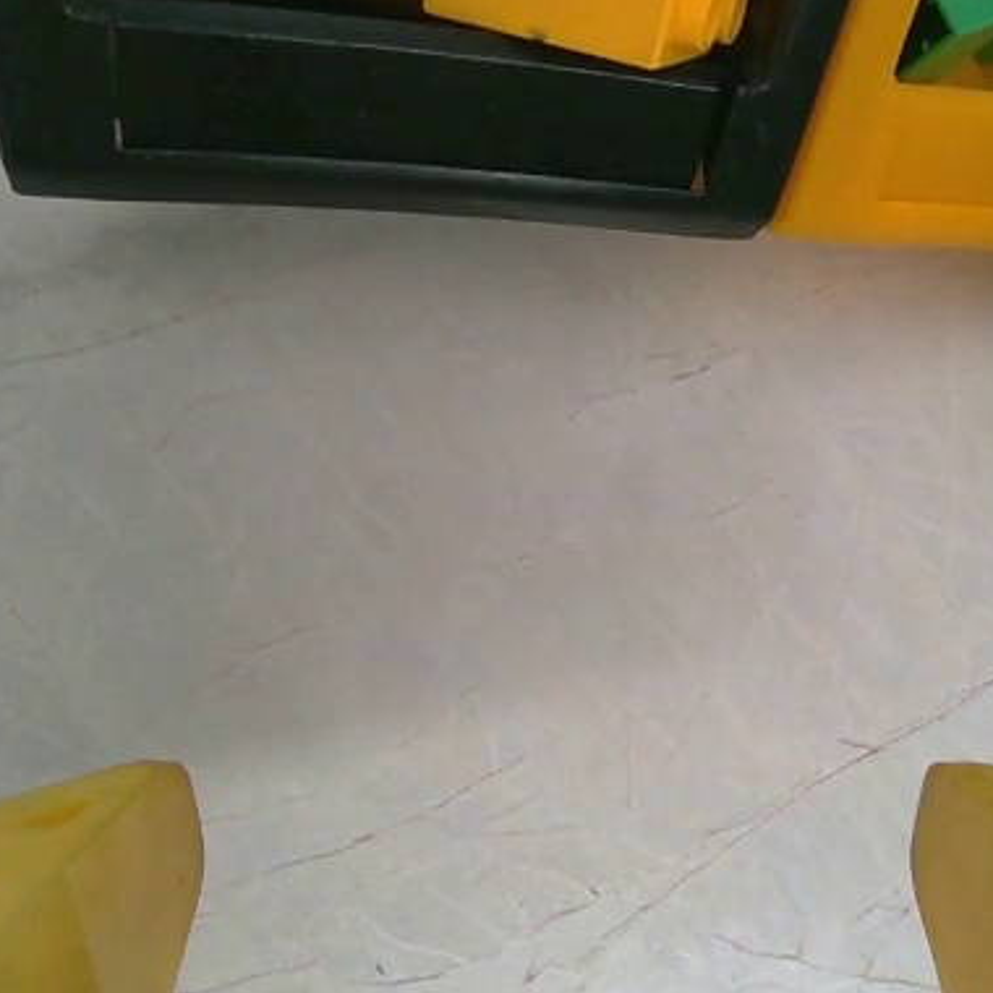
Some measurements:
How much should the hand move in the plane perpendicular to the gripper's axis to point right at the black bin @ x=408, y=118 in millimeters? Positive means right and down. Answer can't see it if you can't see it. -> -21, -48
